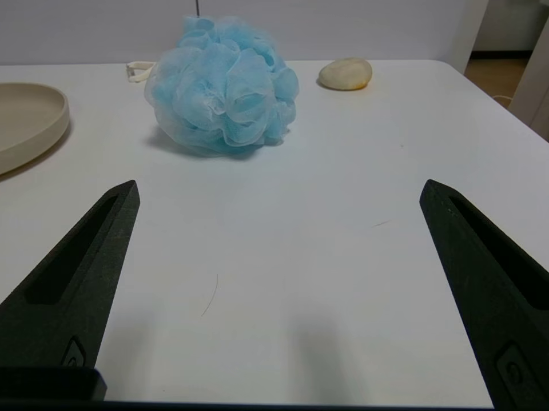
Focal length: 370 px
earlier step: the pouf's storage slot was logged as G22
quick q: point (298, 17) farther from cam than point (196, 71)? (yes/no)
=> Yes
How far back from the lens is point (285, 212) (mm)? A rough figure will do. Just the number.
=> 303
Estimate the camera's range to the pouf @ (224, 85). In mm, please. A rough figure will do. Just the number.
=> 314
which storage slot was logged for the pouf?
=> slot G22
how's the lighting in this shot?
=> it's fairly even and soft, with only faint shadows and reflections on the white tabletop.
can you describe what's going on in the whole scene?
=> two dark gripper fingers reach in from the left and right over a mostly empty white table. toward the back there's a fluffy light blue mesh pouf with a pale smooth stone to its right, and a beige round dish is cut off at the left edge. behind the table is a plain pale wall, with a bit of brown floor showing at the top right.
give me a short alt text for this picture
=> a robot gripper's view of a white table with a light blue mesh bath pouf, a smooth stone and part of a beige dish.
